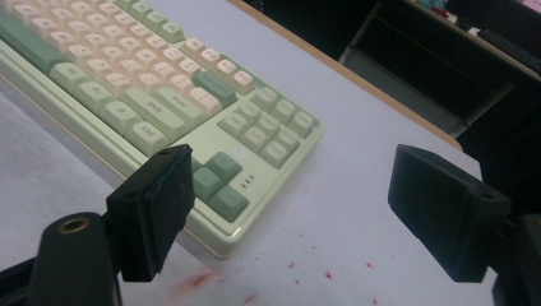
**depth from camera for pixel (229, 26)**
399 millimeters

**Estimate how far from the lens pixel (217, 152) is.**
194 millimeters

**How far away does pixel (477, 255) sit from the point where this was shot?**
70 millimeters

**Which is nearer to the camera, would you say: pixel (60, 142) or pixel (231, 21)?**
pixel (60, 142)

